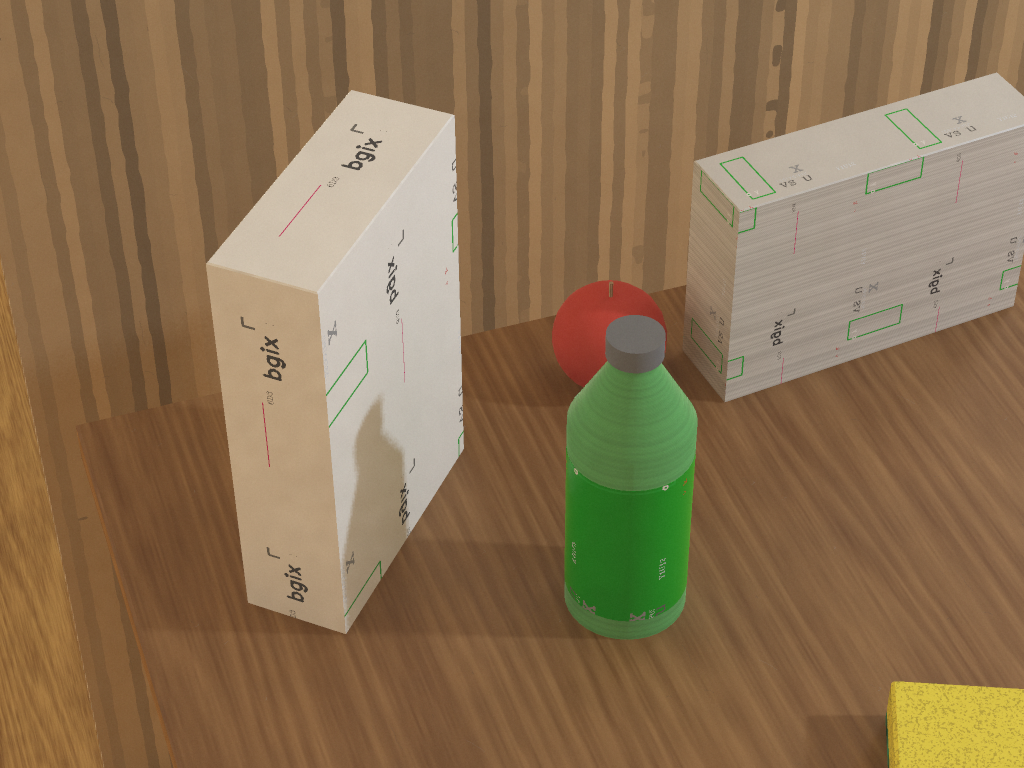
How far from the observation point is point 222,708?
1.186 metres

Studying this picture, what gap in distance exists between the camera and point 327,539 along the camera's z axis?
46.37 inches

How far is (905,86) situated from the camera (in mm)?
1801

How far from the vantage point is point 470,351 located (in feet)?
4.595

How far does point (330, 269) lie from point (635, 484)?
19.6 centimetres

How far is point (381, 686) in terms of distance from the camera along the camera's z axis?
1.197m

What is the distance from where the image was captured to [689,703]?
1187 mm

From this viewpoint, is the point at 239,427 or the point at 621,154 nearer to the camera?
the point at 239,427

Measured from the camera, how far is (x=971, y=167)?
1328 millimetres

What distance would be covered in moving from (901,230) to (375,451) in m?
0.362

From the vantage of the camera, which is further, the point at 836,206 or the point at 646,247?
the point at 646,247

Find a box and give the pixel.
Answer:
(855, 235)

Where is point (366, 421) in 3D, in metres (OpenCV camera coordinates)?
(-0.076, 0.020, 1.168)

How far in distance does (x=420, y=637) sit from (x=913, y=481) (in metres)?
0.311

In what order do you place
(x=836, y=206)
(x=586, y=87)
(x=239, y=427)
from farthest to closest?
(x=586, y=87) > (x=836, y=206) > (x=239, y=427)

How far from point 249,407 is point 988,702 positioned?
40.9 cm

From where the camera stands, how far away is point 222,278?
1.082 m

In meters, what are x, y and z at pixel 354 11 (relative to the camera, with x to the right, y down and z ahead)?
(-0.112, -0.264, 1.579)
